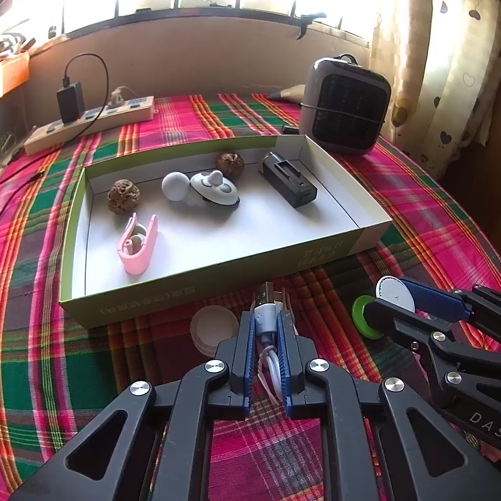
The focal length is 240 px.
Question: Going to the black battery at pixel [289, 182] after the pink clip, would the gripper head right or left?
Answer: right

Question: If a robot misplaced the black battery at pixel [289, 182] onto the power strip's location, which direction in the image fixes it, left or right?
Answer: right

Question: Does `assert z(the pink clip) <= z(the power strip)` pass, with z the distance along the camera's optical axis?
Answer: yes

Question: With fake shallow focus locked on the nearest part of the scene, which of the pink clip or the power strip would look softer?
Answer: the power strip

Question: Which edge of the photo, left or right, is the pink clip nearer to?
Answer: left

